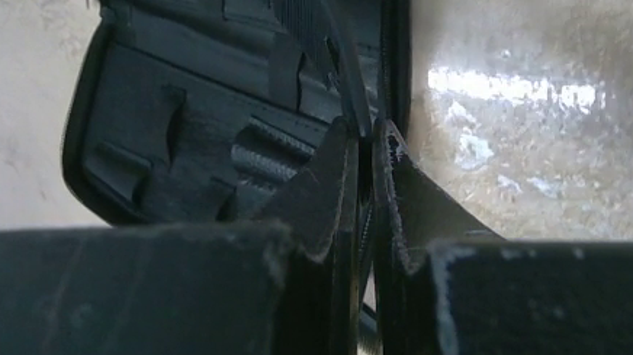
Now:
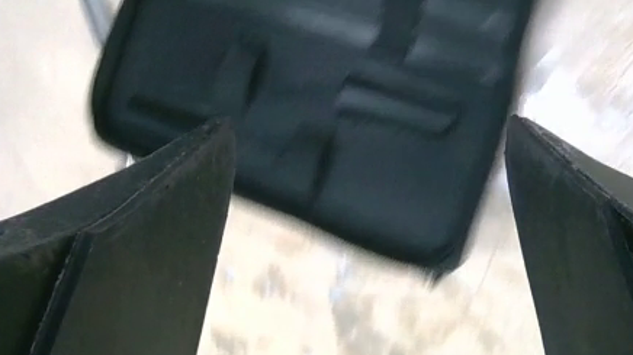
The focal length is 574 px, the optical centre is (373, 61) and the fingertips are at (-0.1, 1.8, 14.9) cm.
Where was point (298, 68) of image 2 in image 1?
[208, 120]
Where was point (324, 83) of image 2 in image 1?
[231, 136]
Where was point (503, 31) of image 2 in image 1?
[374, 69]
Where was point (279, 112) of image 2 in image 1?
[196, 164]
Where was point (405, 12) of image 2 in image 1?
[289, 55]
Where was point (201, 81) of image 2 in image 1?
[145, 133]
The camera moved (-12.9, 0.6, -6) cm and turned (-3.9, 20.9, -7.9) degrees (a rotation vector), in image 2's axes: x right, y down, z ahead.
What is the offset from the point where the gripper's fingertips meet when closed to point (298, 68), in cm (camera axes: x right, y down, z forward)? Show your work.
In image 1: (208, 120)
Lens distortion: small
With the camera's turn undone = (208, 120) rotated by (3.9, -20.9, 7.9) degrees = (-62, 44)
Shift in x = -62 − 298 = -360 px
Pixels from centre = -62 − 373 = -435 px
Depth = (focal length × move right − pixels from centre × move ahead) / shift = (574 × (-12.9) − (-435) × (-6)) / (-360) = (-7404.6 − 2610) / (-360) = -10014.6 / (-360) = 27.8 cm
Right of the camera = (x − centre x) × depth / focal length = (298 − 373) × 27.8 / 574 = -3.6 cm
Down from the camera = (y − centre y) × depth / focal length = (68 − 61) × 27.8 / 574 = 0.3 cm
Offset = (right, down, depth) − fingertips = (-3.6, 0.3, 27.8) − (-0.1, 1.8, 14.9) = (-3.5, -1.5, 12.9) cm
If I closed now, would that point be between the fingertips? no
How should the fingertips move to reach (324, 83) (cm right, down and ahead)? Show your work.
In image 1: (231, 136)
Lens distortion: small
With the camera's turn undone = (231, 136) rotated by (3.9, -20.9, 7.9) degrees = (-32, 66)
Shift in x = -32 − 324 = -356 px
Pixels from centre = -32 − 373 = -405 px
Depth = (focal length × move right − pixels from centre × move ahead) / shift = (574 × (-12.9) − (-405) × (-6)) / (-356) = (-7404.6 − 2430) / (-356) = -9834.6 / (-356) = 27.6 cm
Right of the camera = (x − centre x) × depth / focal length = (324 − 373) × 27.6 / 574 = -2.4 cm
Down from the camera = (y − centre y) × depth / focal length = (83 − 61) × 27.6 / 574 = 1.1 cm
Offset = (right, down, depth) − fingertips = (-2.4, 1.1, 27.6) − (-0.1, 1.8, 14.9) = (-2.3, -0.7, 12.7) cm
If I closed now, would that point be between the fingertips? no
